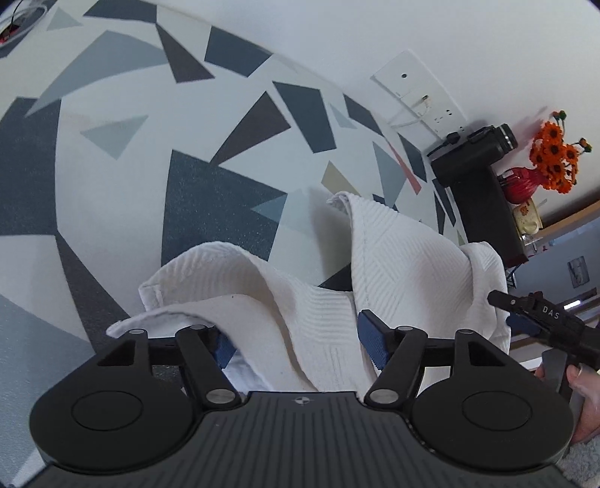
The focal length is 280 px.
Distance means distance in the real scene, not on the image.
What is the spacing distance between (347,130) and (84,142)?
15.04 inches

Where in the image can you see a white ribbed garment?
[405, 263]

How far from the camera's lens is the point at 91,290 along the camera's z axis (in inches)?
5.47

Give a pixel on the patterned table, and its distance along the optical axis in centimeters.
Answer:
(113, 188), 16.9 centimeters

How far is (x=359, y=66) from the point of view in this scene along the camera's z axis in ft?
1.424

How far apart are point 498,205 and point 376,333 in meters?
0.744

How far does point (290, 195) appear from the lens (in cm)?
28.7

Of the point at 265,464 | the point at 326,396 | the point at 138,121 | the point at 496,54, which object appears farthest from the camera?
the point at 496,54

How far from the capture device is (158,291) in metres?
0.150

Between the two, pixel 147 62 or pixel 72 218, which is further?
pixel 147 62

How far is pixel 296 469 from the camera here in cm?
3.9

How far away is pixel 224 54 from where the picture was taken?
0.996 feet

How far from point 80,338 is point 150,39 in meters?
0.327

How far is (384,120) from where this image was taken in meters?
0.568

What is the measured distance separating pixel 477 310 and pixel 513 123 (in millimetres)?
654

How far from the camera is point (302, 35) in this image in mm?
365

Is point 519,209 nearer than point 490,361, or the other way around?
point 490,361

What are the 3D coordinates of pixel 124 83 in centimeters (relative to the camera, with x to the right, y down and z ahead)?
(-17.2, -16.0, 19.6)

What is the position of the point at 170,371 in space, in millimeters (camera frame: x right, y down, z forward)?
(-83, 79, 152)
